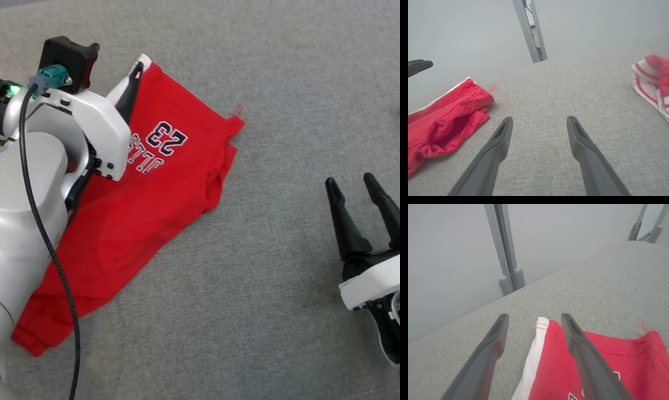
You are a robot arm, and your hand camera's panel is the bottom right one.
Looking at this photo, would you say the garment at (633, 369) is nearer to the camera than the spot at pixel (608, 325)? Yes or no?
yes

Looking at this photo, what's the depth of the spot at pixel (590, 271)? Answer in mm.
approx. 297mm

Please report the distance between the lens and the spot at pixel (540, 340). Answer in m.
approx. 0.150m

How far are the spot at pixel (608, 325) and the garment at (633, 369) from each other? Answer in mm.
approx. 61mm

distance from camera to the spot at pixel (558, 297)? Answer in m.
approx. 0.235m

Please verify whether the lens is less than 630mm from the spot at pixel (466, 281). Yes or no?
yes

